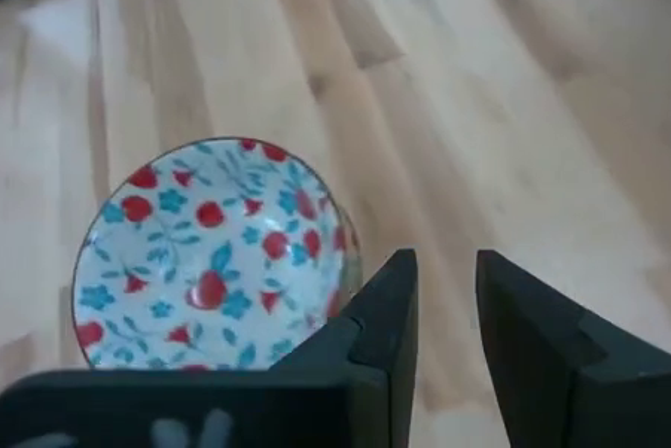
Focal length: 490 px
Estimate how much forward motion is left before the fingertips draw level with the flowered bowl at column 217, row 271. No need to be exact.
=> 0.12 metres
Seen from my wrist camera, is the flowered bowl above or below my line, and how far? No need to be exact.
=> 0.08 metres down
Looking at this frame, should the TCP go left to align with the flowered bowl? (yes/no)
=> yes
